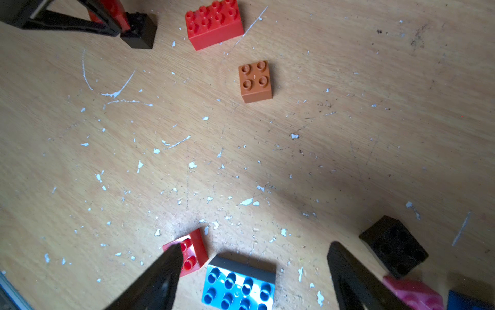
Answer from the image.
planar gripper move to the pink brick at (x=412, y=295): right 0.125 m / down 0.063 m
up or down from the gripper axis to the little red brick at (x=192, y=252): down
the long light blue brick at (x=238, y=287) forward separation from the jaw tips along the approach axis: 0.025 m
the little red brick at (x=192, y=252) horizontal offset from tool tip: left 0.056 m
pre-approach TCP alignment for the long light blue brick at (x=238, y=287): left 0.011 m / down 0.079 m
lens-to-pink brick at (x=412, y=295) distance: 0.134 m
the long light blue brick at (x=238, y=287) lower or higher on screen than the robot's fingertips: lower
